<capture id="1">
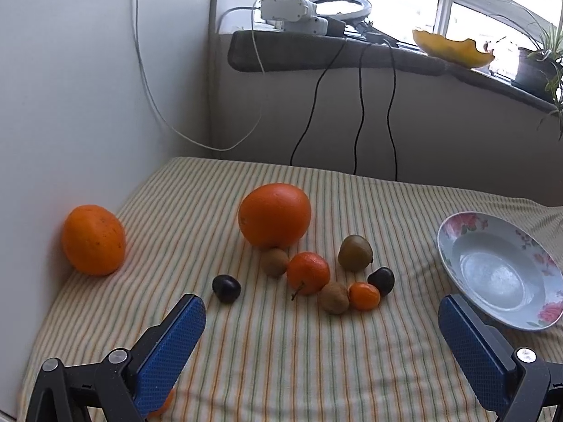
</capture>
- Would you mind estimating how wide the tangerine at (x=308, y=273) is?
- 37mm
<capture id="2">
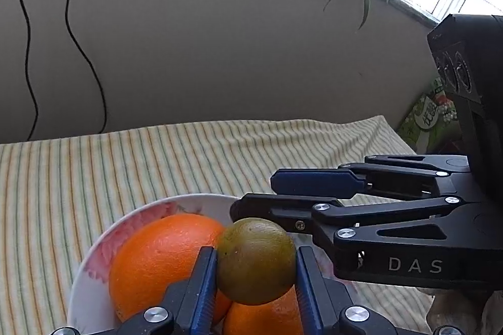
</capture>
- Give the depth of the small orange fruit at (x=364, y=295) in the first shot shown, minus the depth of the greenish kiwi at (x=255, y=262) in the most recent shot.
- 118mm
